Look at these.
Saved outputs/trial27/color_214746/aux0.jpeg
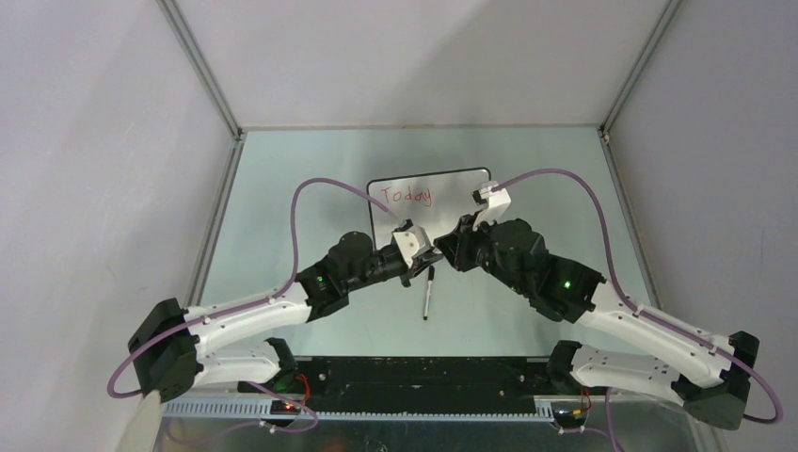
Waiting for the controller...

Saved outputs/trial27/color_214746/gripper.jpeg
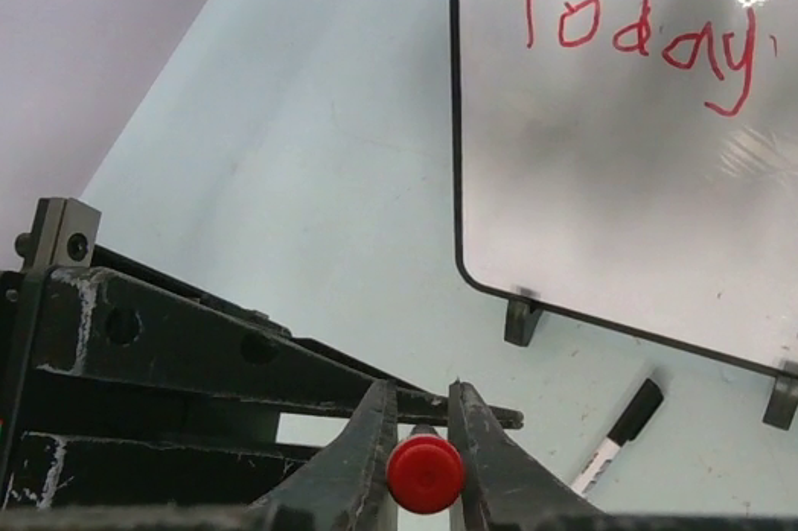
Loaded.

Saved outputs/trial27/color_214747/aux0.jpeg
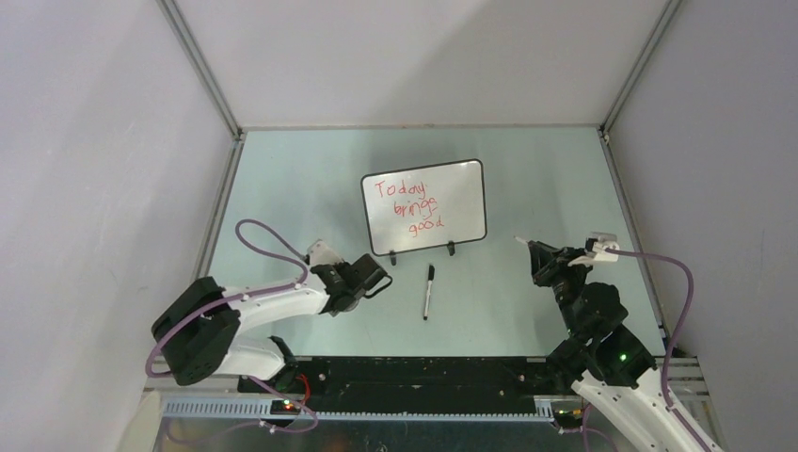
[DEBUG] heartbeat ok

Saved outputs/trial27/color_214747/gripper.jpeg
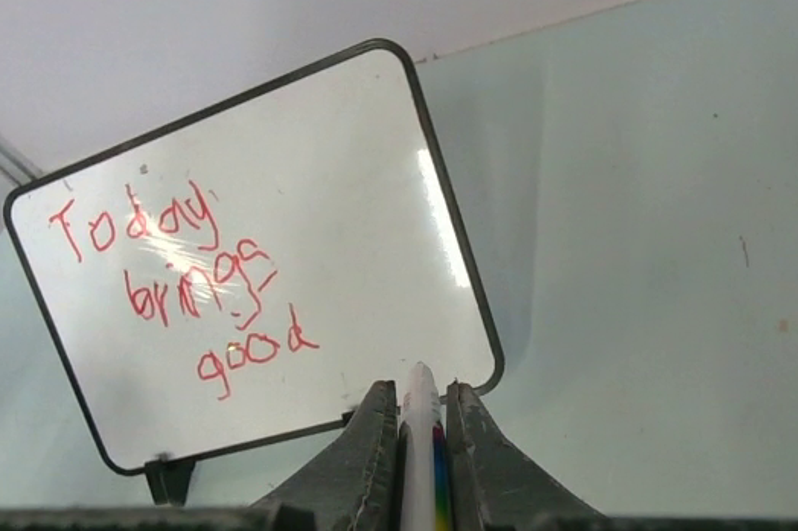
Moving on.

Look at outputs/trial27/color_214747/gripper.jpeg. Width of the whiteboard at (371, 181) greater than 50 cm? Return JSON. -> {"result": false}
